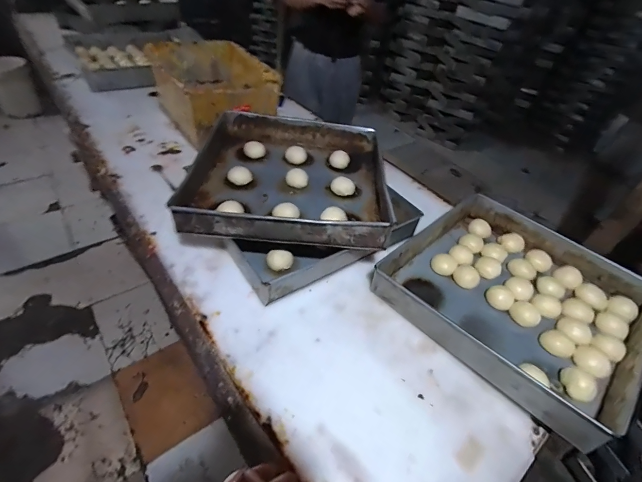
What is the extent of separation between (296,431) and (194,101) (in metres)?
0.789

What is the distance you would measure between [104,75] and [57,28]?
513mm

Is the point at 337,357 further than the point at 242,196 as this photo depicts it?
No

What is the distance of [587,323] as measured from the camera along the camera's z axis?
2.108ft

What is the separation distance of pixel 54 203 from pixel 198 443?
160.7cm

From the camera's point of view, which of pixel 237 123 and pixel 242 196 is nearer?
pixel 242 196

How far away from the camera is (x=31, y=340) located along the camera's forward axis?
4.714 ft

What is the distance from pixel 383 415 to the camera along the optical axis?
52.5cm

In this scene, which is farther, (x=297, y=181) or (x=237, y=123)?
(x=237, y=123)

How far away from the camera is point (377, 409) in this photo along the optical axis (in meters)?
0.531

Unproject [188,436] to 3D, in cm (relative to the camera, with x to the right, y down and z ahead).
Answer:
(-49.1, 72.3, 126.1)

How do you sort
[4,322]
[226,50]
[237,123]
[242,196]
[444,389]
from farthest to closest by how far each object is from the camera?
1. [4,322]
2. [226,50]
3. [237,123]
4. [242,196]
5. [444,389]

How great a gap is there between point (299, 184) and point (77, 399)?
4.133 feet

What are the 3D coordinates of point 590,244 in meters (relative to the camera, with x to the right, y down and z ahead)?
(0.996, 0.013, 1.258)

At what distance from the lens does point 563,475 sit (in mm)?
1219

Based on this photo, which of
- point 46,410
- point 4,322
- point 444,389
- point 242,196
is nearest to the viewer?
point 444,389

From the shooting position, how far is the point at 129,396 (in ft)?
4.344

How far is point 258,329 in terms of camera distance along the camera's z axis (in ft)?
1.950

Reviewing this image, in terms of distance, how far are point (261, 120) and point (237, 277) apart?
0.449 m

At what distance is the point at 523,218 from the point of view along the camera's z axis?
79.3 centimetres

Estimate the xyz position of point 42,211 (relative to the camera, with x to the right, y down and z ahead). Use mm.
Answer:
(-1566, -168, 1915)

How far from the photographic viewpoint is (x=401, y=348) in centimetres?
59.6
